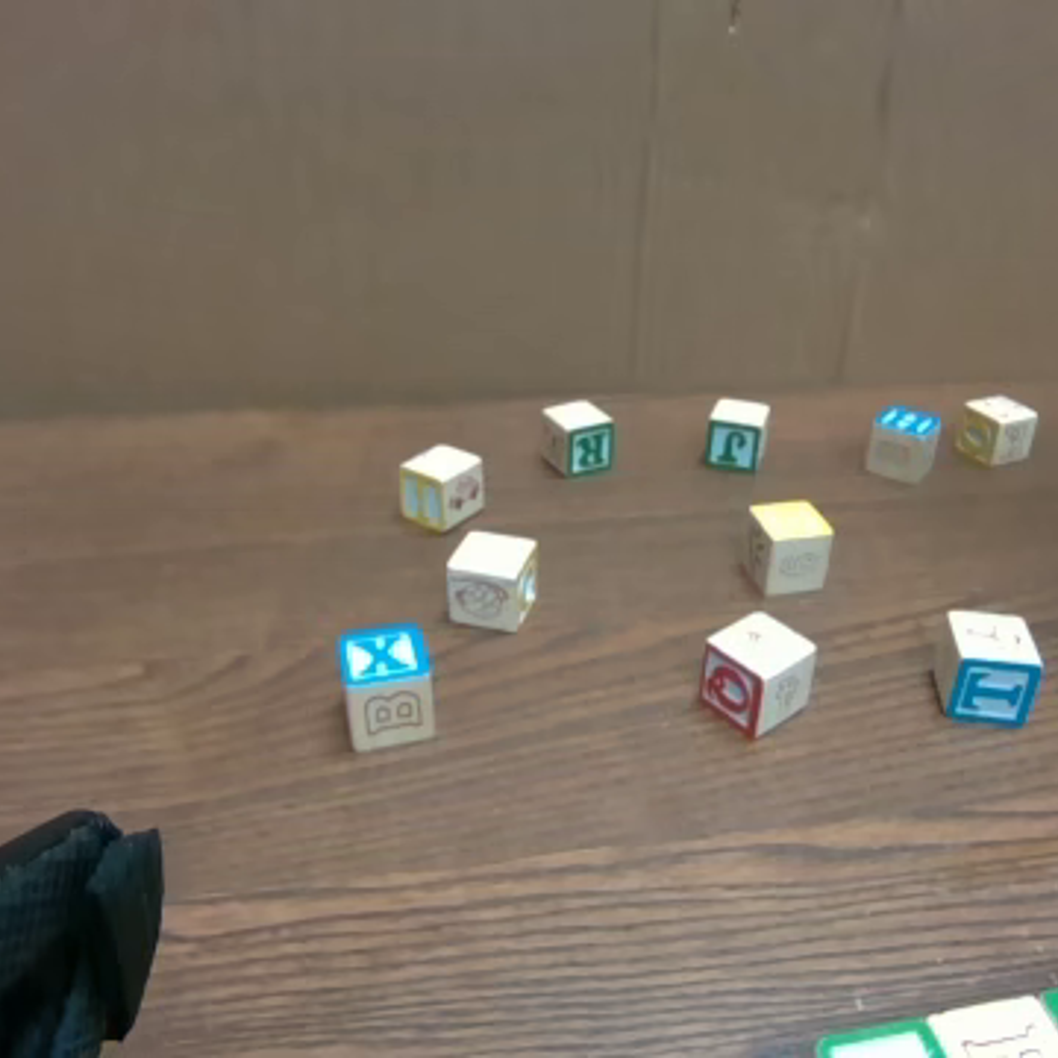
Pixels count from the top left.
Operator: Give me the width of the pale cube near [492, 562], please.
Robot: 1.4 inches
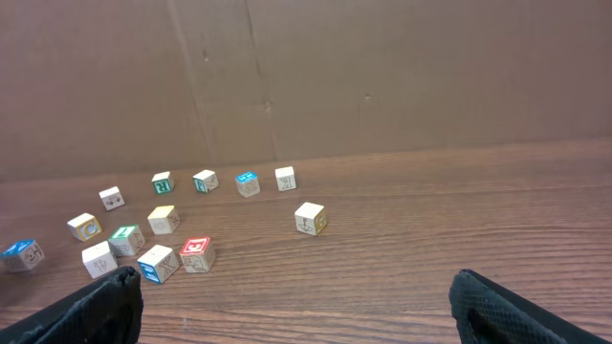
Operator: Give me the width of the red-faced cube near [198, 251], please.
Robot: 1.5 inches
